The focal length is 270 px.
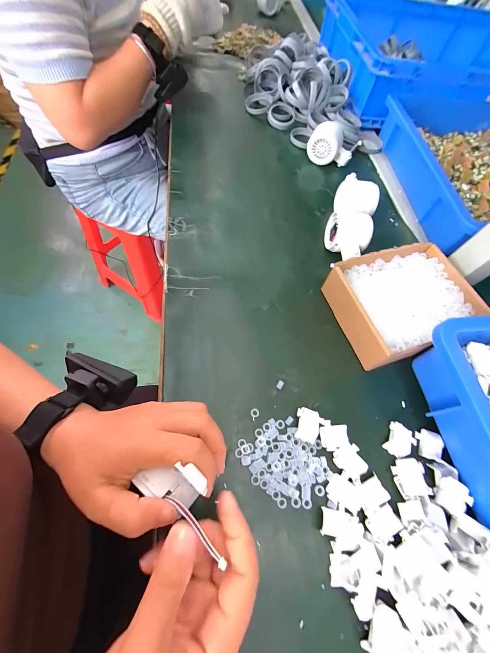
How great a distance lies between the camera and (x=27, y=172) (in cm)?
138.7

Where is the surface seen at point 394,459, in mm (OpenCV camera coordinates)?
(160, 142, 291)

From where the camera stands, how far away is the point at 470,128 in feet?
2.023

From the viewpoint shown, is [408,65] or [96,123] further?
[408,65]

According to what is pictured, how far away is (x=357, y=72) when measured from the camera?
0.579 meters

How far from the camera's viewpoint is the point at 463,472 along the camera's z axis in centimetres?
28.1

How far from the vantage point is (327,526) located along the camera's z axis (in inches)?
10.06

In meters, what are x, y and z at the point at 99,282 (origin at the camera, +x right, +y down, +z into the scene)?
(-0.643, -0.196, 1.193)

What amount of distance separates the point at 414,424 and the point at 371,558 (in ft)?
0.466

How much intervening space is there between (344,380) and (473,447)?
0.460 feet

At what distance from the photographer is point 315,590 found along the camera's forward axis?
0.239 m

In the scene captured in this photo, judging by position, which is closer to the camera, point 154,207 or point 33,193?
point 154,207

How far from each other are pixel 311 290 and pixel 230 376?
17.3 centimetres

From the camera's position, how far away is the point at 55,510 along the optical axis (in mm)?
291

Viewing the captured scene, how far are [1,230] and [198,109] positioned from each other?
48.13 inches

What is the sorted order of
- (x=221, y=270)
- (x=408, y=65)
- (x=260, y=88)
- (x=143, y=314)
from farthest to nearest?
(x=143, y=314) > (x=260, y=88) > (x=408, y=65) > (x=221, y=270)

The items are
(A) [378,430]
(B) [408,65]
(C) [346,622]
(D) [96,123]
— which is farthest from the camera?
(B) [408,65]

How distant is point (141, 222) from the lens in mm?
679

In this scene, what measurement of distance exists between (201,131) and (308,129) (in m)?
0.226

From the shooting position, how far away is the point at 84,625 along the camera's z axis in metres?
0.264

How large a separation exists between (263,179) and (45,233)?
1.279 meters

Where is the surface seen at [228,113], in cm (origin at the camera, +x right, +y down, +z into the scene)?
(-3.7, -47.5, 59.2)

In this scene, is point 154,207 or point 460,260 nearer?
point 460,260
